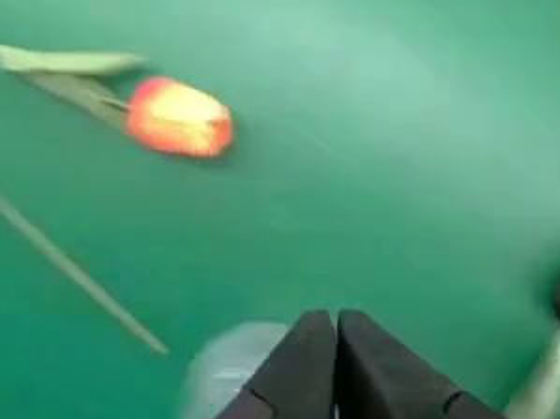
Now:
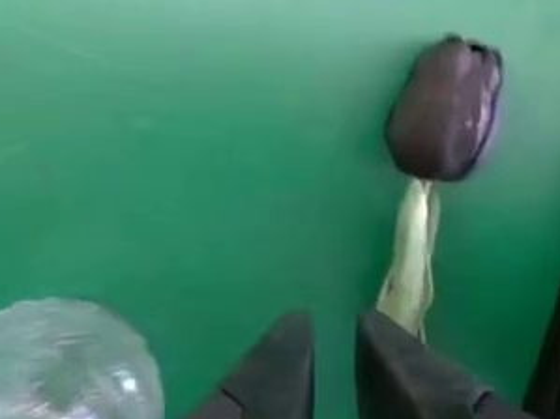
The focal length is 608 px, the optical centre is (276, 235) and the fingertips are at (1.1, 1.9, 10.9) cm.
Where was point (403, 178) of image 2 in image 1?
[557, 322]
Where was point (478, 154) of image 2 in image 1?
out of view
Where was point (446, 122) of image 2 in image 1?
out of view
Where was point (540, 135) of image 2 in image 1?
out of view
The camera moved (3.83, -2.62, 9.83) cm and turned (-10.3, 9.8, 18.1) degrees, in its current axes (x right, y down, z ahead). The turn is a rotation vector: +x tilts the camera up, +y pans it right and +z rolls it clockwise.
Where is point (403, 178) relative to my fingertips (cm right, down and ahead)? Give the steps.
In image 1: (557, 322)
Lens distortion: small, but the shift is too small to rely on once the turn is undone
Estimated depth ≈ 22.0 cm
Right of the camera = (x - centre x) · depth / focal length = (403 - 276) · 22.0 / 608 = 4.6 cm
Down from the camera = (y - centre y) · depth / focal length = (178 - 235) · 22.0 / 608 = -2.1 cm
Offset = (right, down, depth) - fingertips = (4.6, -2.1, 22.0) - (1.1, 1.9, 10.9) = (3.5, -4.0, 11.1) cm
If I closed now, would that point be between the fingertips? no
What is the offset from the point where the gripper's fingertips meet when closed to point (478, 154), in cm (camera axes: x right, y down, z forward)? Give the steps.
In image 1: out of view, so can't triangulate
Estimated depth ≈ 20.2 cm
Right of the camera = (x - centre x) · depth / focal length = (478 - 276) · 20.2 / 608 = 6.7 cm
Down from the camera = (y - centre y) · depth / focal length = (154 - 235) · 20.2 / 608 = -2.7 cm
Offset = (right, down, depth) - fingertips = (6.7, -2.7, 20.2) - (1.1, 1.9, 10.9) = (5.6, -4.6, 9.3) cm
If I closed now, would that point be between the fingertips? no
